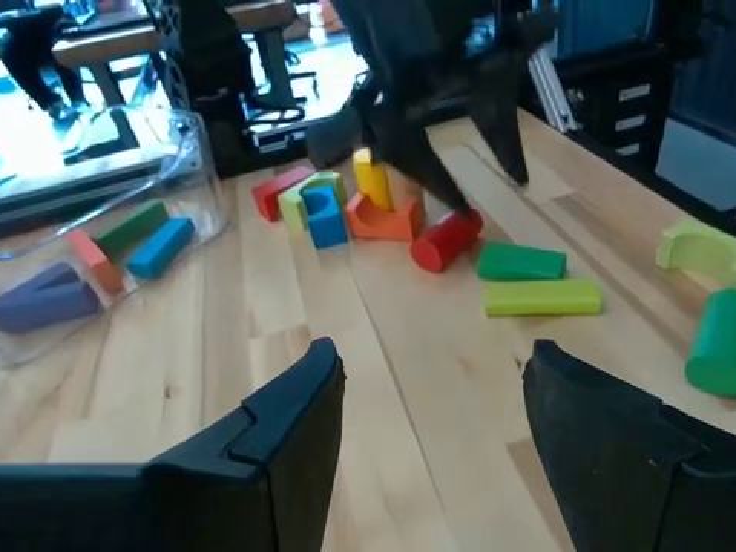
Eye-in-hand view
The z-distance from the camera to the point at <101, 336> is four hundred one millimetres.
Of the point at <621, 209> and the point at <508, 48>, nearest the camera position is the point at <508, 48>.
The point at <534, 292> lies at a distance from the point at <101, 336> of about three hundred thirty-four millimetres.
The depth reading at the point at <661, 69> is six hundred forty-three millimetres.
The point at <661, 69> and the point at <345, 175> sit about four hundred fifty-five millimetres from each other.
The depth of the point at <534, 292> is three hundred thirty-three millimetres.
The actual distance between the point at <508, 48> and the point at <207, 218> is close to three hundred nineteen millimetres.
